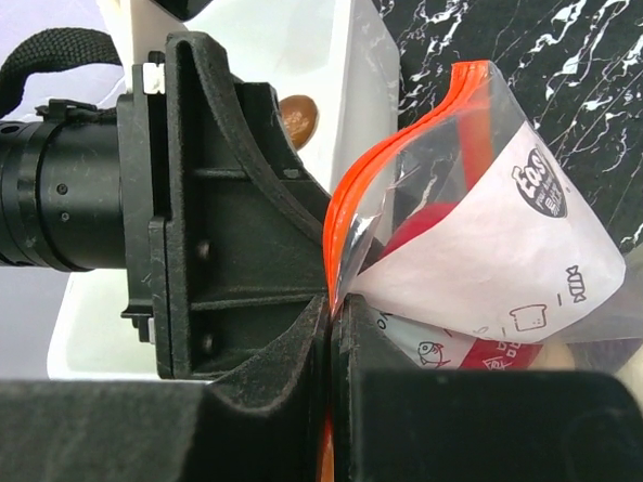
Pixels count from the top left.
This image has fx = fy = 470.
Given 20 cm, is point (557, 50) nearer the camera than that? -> no
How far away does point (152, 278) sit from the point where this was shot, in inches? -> 5.7 in.
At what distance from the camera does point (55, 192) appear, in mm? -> Point (55, 192) sits about 163 mm away.
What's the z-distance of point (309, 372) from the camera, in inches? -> Roughly 3.6 in.
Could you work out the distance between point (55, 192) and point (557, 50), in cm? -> Straight line: 42.1 cm.
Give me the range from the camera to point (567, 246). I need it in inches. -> It's about 5.3 in away.
